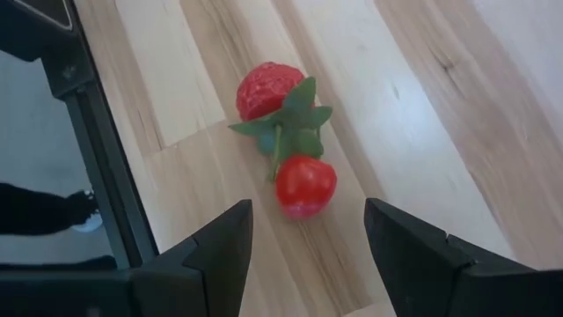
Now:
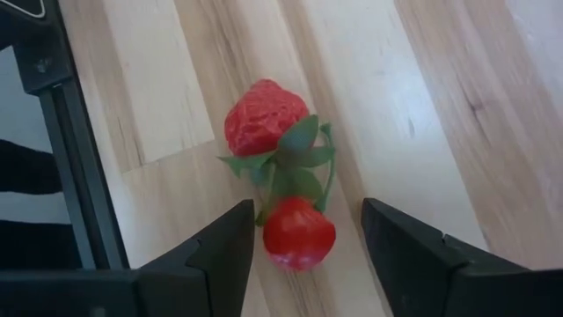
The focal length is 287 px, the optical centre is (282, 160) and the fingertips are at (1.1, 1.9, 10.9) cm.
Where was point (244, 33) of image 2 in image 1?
[244, 29]
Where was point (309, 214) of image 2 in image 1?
[313, 163]
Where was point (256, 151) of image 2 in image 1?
[265, 112]
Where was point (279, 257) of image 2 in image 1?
[291, 206]
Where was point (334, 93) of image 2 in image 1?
[326, 70]
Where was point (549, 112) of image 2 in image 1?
[507, 64]
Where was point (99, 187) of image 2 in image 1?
[125, 175]
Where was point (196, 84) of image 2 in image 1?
[205, 74]
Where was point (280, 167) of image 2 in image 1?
[285, 130]
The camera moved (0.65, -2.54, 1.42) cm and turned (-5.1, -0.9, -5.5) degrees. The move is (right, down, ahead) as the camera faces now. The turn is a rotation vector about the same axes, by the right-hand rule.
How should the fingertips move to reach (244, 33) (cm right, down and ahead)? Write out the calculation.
In image 1: (244, 29)
Lens distortion: small
Without the rotation = (244, 29) rotated by (5.1, 0.9, 5.5) degrees = (261, -6)
Parallax in y = -6 − 33 = -39 px
Pixels from centre = -6 − 160 = -166 px
Depth = (focal length × move down − pixels from centre × move ahead) / parallax = (287 × (-2.54) − (-166) × 1.42) / (-39) = (-728.98 − (-235.72)) / (-39) = -493.26 / (-39) = 12.6 cm
Right of the camera = (x − centre x) × depth / focal length = (244 − 282) × 12.6 / 287 = -1.7 cm
Down from the camera = (y − centre y) × depth / focal length = (33 − 160) × 12.6 / 287 = -5.6 cm
From the fingertips = (right, down, depth) − fingertips = (-1.7, -5.6, 12.6) − (1.1, 1.9, 10.9) = (-2.8, -7.5, 1.7) cm
Would the fingertips close on that exact spot? no
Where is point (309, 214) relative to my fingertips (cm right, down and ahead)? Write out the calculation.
In image 1: (313, 163)
Lens distortion: small
Without the rotation = (313, 163) rotated by (5.1, 0.9, 5.5) degrees = (318, 141)
Parallax in y = 141 − 214 = -73 px
Pixels from centre = 141 − 160 = -19 px
Depth = (focal length × move down − pixels from centre × move ahead) / parallax = (287 × (-2.54) − (-19) × 1.42) / (-73) = (-728.98 − (-26.98)) / (-73) = -702 / (-73) = 9.6 cm
Right of the camera = (x − centre x) × depth / focal length = (309 − 282) × 9.6 / 287 = 0.9 cm
Down from the camera = (y − centre y) × depth / focal length = (214 − 160) × 9.6 / 287 = 1.8 cm
From the fingertips = (right, down, depth) − fingertips = (0.9, 1.8, 9.6) − (1.1, 1.9, 10.9) = (-0.2, -0.1, -1.3) cm
Would the fingertips close on that exact spot? yes
